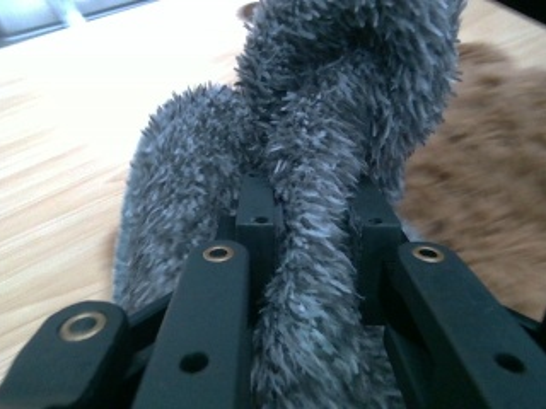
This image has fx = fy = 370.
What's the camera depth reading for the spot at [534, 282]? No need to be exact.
Approximately 230 mm
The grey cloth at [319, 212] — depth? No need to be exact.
Approximately 88 mm
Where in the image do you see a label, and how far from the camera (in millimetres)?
Can't see any label
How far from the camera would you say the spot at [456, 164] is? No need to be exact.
Approximately 282 mm
